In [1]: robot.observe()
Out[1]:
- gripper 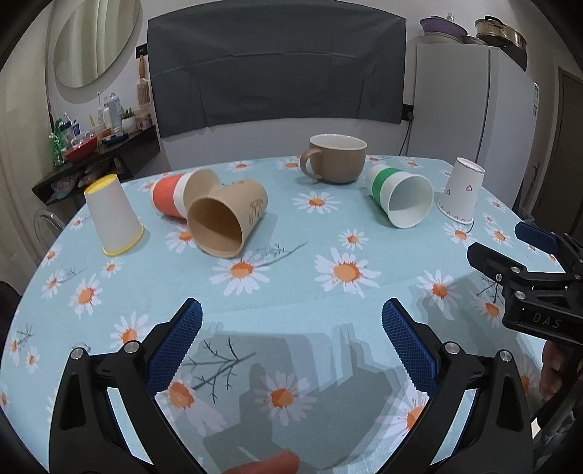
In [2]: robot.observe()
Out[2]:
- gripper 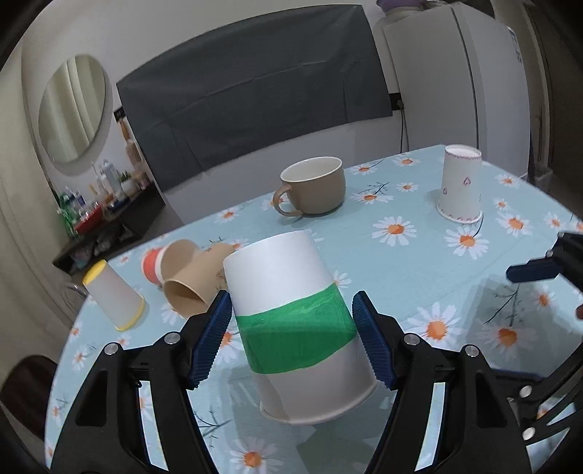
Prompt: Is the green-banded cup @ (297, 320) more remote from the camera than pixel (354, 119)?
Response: No

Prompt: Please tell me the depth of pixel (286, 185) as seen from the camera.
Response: Depth: 0.321 metres.

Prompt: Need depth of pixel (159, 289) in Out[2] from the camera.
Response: Somewhere near 0.307 metres.

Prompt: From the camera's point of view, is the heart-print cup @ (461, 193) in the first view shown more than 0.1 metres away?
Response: Yes

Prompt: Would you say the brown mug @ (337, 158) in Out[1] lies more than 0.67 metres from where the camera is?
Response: No

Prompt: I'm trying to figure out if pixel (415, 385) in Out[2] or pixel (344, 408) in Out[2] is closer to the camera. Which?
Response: Should be pixel (415, 385) in Out[2].

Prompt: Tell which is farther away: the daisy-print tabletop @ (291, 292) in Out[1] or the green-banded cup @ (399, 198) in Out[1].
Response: I'd go with the green-banded cup.

